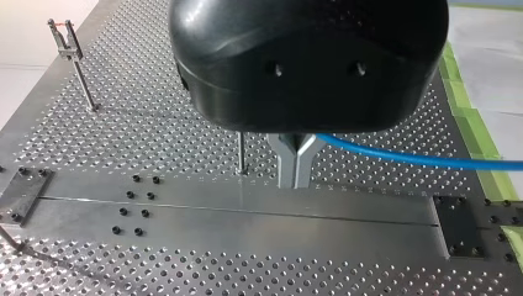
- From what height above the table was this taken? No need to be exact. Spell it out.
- Four hundred fifty-four millimetres
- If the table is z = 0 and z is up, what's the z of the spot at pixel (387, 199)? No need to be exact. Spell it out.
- Zero millimetres
